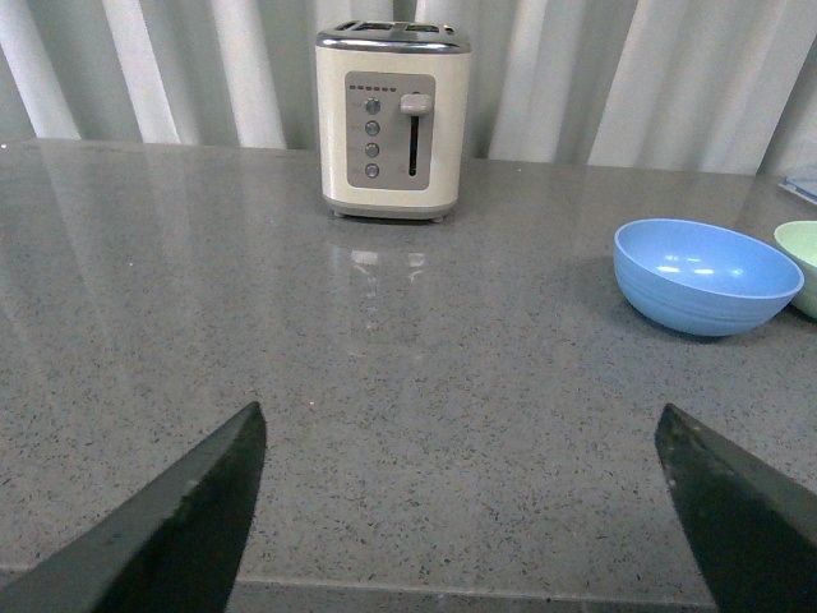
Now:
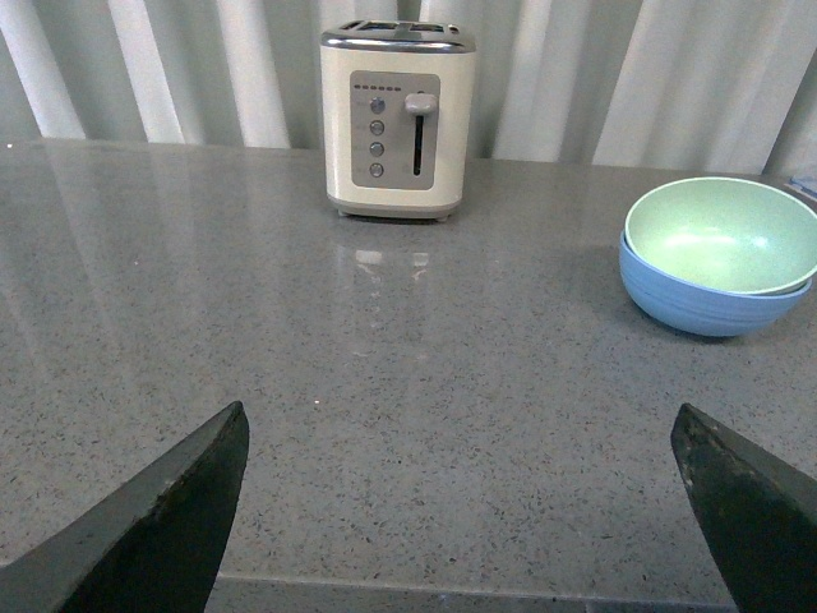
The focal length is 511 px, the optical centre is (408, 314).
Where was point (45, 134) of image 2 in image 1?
[40, 135]
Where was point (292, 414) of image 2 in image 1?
[287, 415]
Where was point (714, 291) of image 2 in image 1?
[708, 292]
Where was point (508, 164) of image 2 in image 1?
[504, 164]
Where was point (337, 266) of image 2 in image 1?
[333, 266]
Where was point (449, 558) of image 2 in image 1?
[444, 559]
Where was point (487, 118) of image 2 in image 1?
[482, 118]
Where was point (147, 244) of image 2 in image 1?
[142, 245]
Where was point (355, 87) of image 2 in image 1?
[350, 88]
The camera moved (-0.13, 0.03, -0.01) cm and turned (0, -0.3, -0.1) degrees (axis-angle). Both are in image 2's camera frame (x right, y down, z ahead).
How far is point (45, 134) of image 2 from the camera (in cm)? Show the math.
Same point in image 1: (40, 135)
Lens distortion: small
With the camera's turn undone = (40, 135) rotated by (0, 0.3, 0.1) degrees = (44, 135)
Disparity in x = 44 − 45 = -1 px, too small to triangulate
Estimated depth ≈ 81.1 cm
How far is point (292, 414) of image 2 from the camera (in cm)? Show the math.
Same point in image 1: (287, 415)
Lens distortion: small
With the camera's turn undone = (287, 415) rotated by (0, 0.3, 0.1) degrees = (290, 415)
Disparity in x = 290 − 292 = -2 px, too small to triangulate
Estimated depth ≈ 30.8 cm
